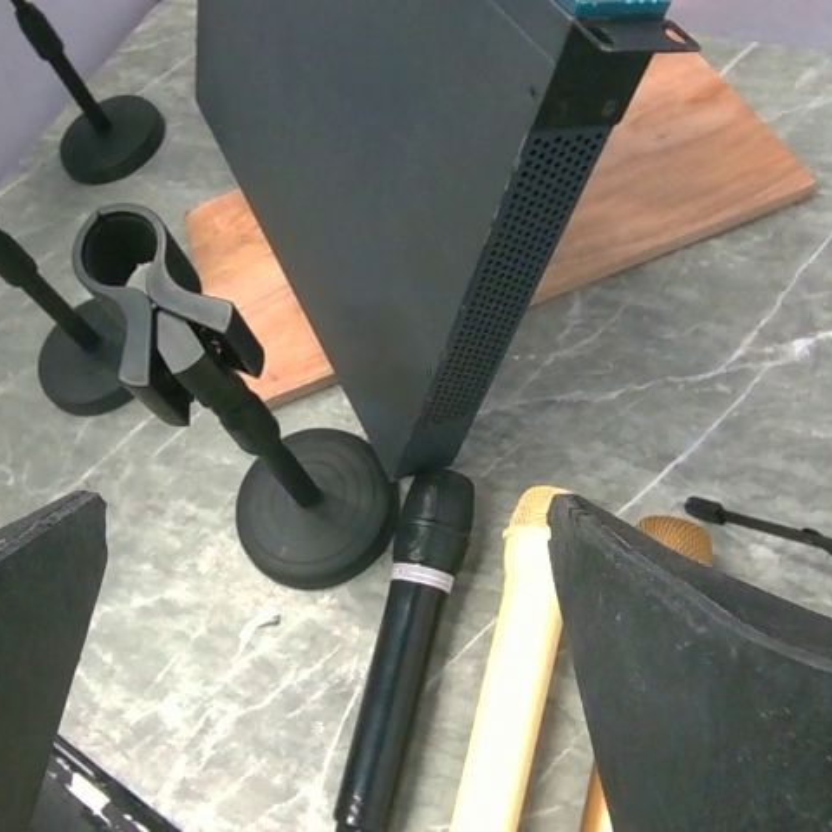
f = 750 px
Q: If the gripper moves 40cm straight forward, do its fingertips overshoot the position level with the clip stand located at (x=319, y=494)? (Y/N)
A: Y.
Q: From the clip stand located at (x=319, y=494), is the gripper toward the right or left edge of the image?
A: right
